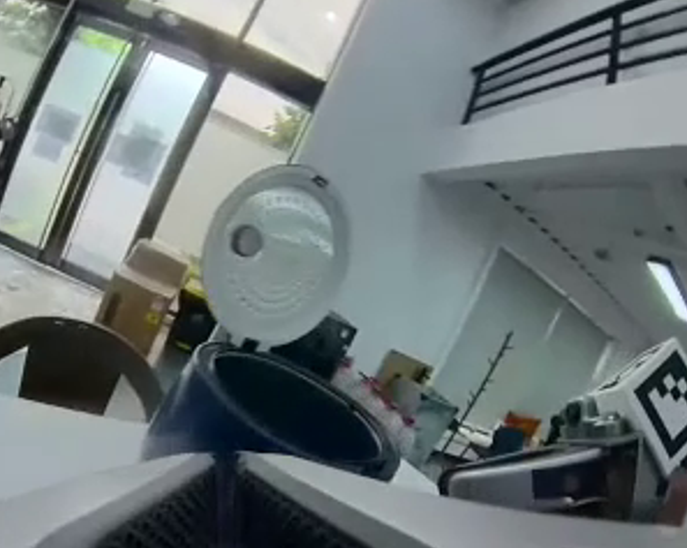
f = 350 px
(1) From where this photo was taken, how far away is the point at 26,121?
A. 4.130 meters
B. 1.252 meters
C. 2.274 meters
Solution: C. 2.274 meters
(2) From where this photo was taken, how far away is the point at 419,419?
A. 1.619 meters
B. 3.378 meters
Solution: B. 3.378 meters
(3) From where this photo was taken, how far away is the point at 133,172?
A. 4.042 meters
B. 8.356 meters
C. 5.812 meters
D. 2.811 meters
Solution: D. 2.811 meters
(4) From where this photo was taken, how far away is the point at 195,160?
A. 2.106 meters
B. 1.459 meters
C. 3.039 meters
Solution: C. 3.039 meters
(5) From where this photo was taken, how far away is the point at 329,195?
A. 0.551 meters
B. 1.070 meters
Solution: A. 0.551 meters
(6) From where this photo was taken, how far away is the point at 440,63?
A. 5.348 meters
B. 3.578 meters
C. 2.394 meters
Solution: B. 3.578 meters
